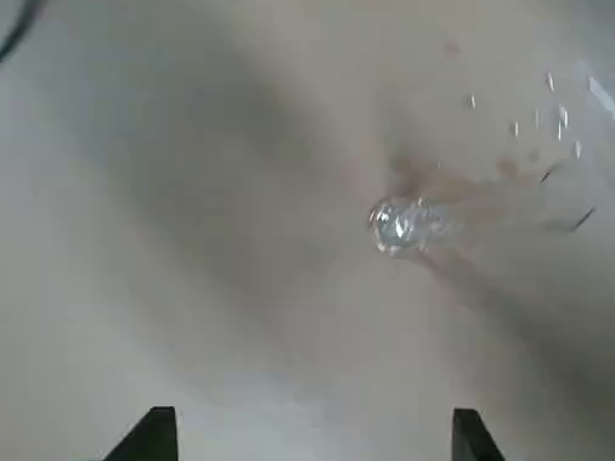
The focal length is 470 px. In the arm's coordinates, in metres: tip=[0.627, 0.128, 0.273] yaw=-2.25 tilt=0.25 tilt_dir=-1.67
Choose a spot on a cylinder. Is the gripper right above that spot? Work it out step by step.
Cylinder: at (400, 223)
Spot straight below the gripper: (273, 321)
Offset right in the picture ≈ 0.120 m
Offset up in the picture ≈ 0.090 m
Picture right, in the arm's axes = (cos(yaw), sin(yaw)) = (cos(-2.25), sin(-2.25)) = (-0.628, -0.778)
Picture up, in the arm's axes = (-sin(yaw), cos(yaw)) = (0.778, -0.628)
Move = offset right × picture right + offset up × picture up = 0.120 × (-0.628, -0.778) + 0.090 × (0.778, -0.628) = (-0.005, -0.150) m
New position = tip + move = (0.627, 0.128) + (-0.005, -0.150) = (0.622, -0.022) m
Distance to move = √((-0.005)² + (-0.150)²) = 0.150 m
Lined up (within 0.02 m)? 0.150 ≥ 0.02, so no
